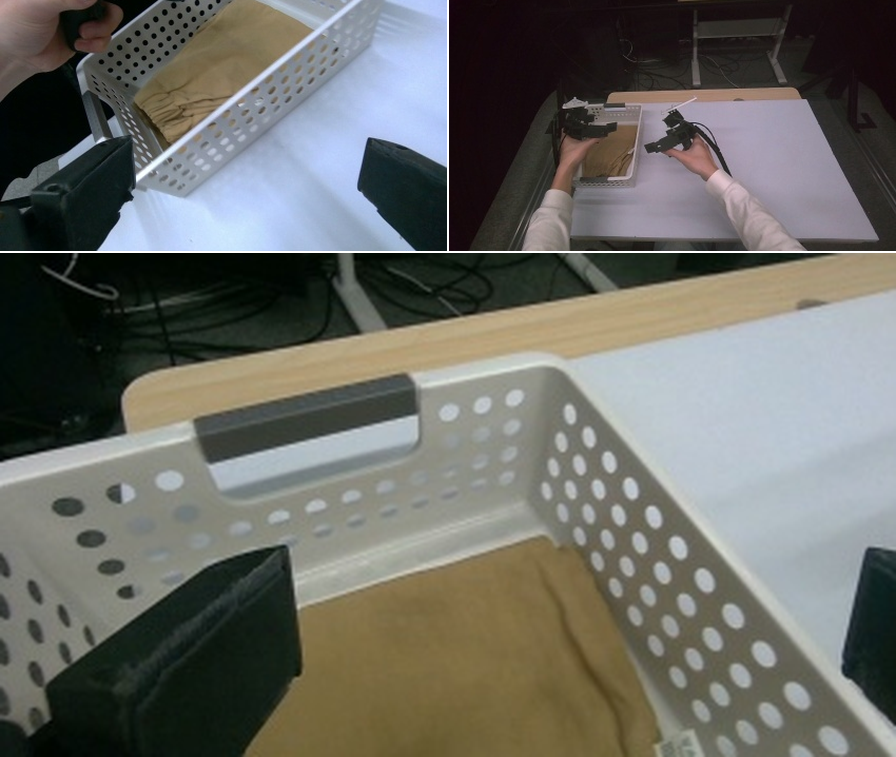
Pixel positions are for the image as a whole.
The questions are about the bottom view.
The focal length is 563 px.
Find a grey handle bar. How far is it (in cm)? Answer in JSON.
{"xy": [306, 417], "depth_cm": 19.8}
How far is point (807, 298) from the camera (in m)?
0.52
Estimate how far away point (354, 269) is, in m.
1.64
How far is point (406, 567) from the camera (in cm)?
26.3
